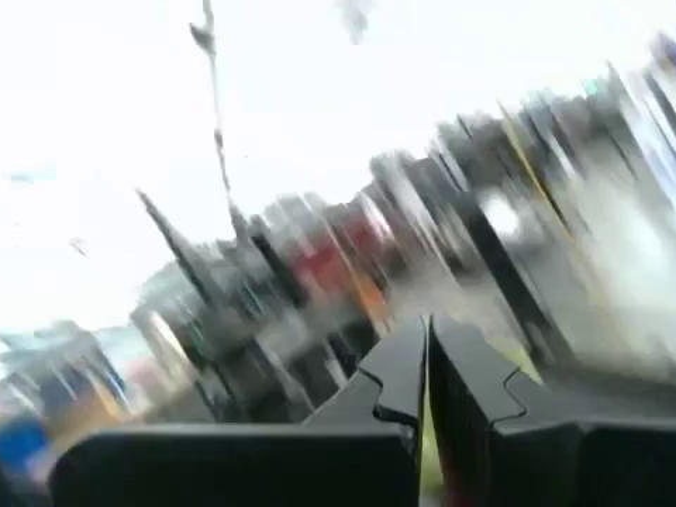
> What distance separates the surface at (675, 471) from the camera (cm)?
3.2 centimetres.
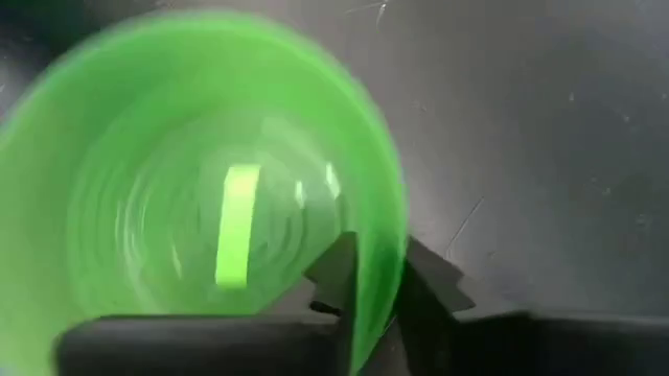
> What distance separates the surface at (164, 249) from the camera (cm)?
13.1 centimetres.
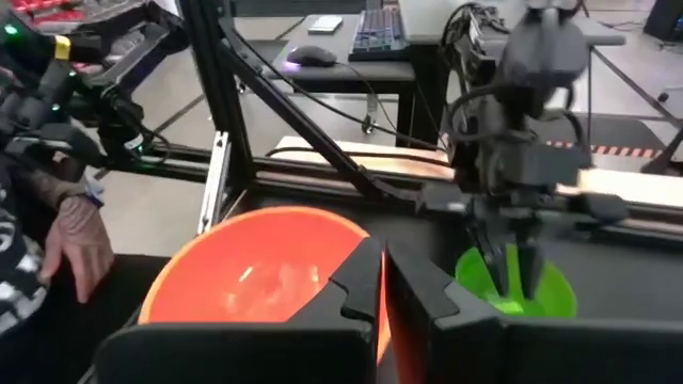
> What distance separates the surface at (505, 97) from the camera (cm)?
30.8 centimetres.
